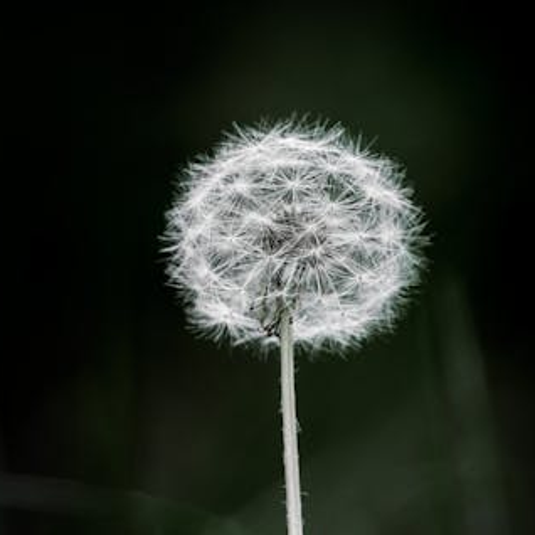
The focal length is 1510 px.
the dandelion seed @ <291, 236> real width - 4.4 cm.
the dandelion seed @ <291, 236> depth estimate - 24.5 cm.
